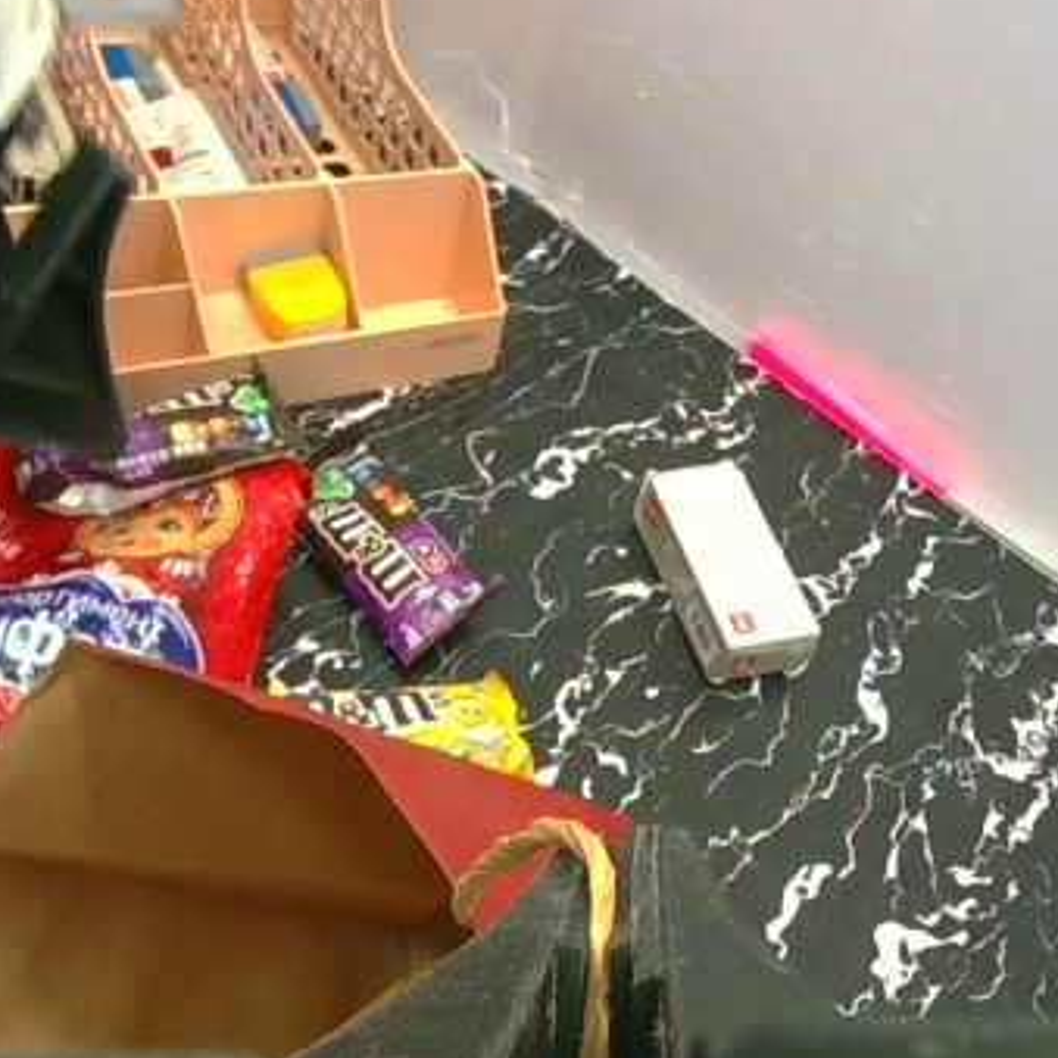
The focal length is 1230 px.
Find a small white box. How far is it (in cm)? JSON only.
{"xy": [722, 569], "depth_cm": 62.5}
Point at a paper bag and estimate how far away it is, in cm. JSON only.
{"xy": [95, 856], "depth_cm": 27.0}
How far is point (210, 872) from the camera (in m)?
0.28
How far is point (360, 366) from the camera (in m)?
0.65
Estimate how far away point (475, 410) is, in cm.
68.4
